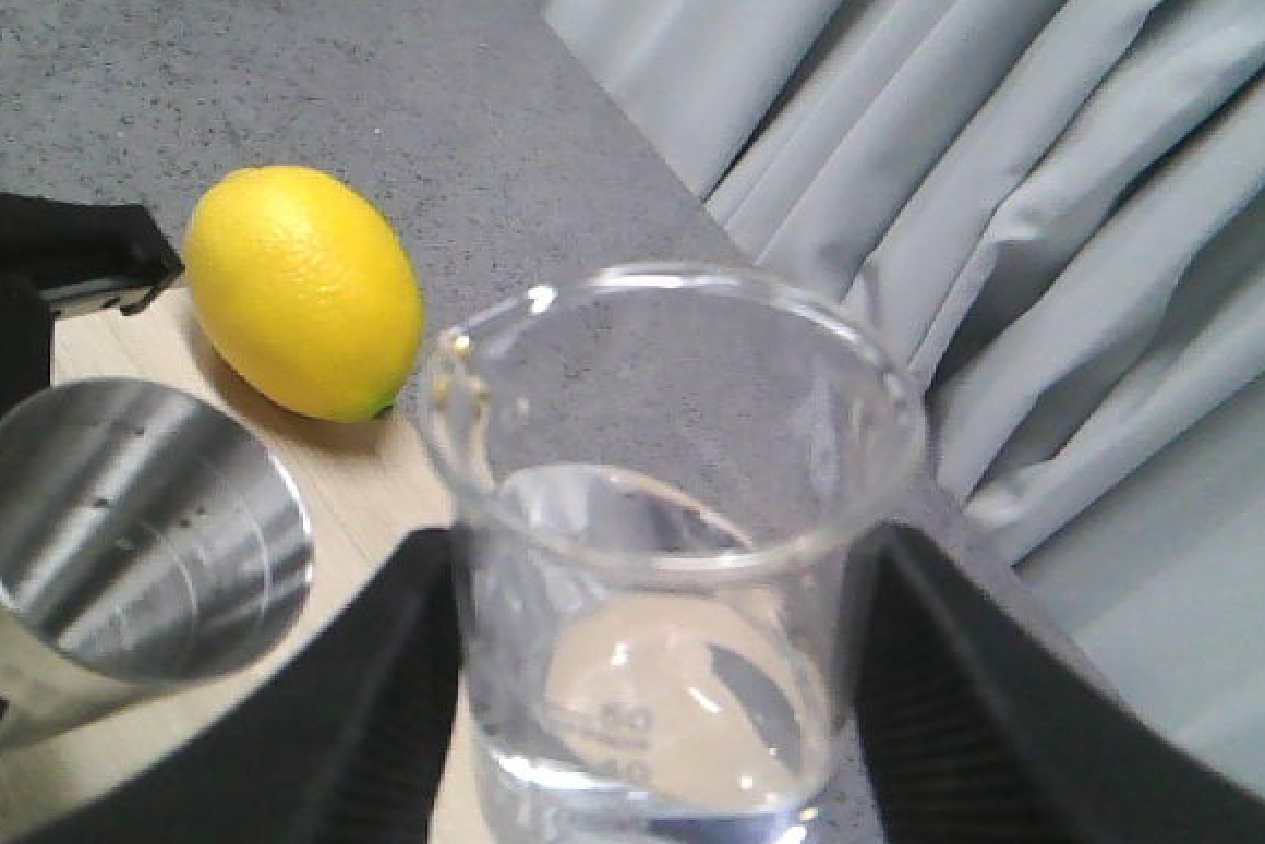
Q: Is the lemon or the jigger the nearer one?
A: jigger
